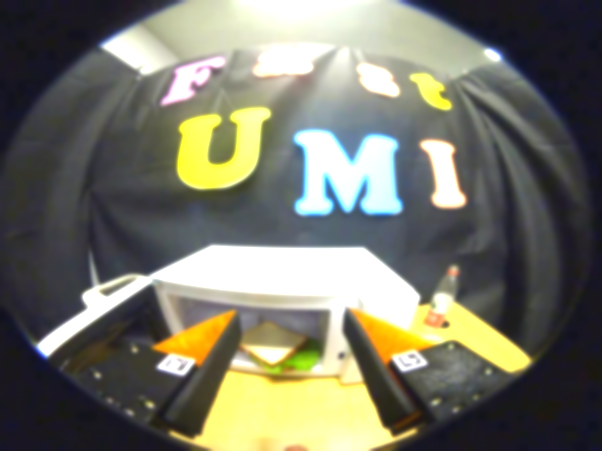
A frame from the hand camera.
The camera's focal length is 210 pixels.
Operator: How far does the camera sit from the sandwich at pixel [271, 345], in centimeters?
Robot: About 29.9 centimetres
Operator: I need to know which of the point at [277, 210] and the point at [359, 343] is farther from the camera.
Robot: The point at [277, 210]
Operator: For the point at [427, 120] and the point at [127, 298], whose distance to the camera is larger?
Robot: The point at [427, 120]
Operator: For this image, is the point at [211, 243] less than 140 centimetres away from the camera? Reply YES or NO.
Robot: YES
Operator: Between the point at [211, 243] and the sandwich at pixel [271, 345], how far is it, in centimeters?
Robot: About 42.0 centimetres
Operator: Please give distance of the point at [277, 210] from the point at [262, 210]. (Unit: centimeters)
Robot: About 4.6 centimetres
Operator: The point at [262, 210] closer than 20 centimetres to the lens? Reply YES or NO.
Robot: NO
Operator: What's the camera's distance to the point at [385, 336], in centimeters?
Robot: About 9.7 centimetres
